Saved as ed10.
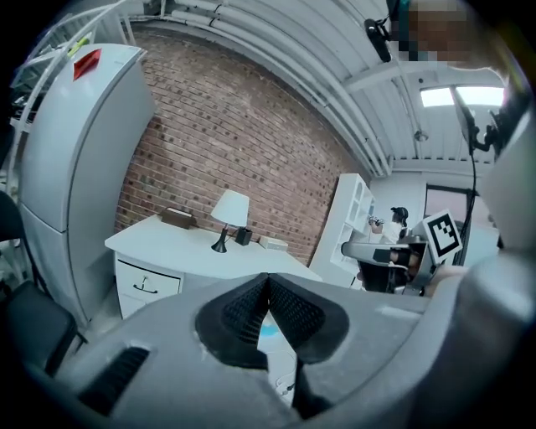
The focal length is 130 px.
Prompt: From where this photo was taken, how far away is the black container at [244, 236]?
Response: 37.7 inches.

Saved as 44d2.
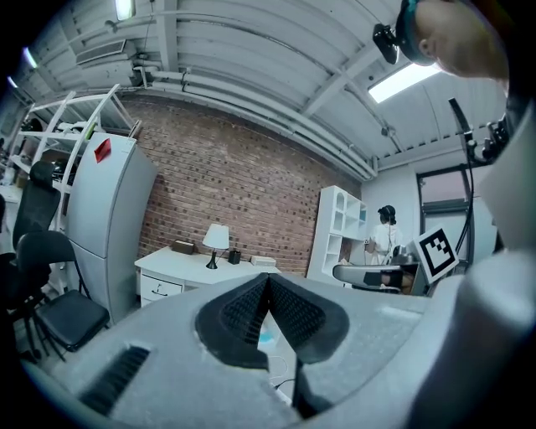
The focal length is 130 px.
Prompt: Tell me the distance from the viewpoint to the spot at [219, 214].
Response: 52.4 inches.

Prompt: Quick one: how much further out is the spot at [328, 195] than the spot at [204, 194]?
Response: 15.0 inches.

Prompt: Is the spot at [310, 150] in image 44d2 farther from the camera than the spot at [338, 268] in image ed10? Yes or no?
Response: Yes.

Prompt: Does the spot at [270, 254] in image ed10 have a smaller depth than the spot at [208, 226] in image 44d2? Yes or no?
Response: Yes.

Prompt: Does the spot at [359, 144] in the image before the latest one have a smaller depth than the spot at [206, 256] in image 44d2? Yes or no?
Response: No.

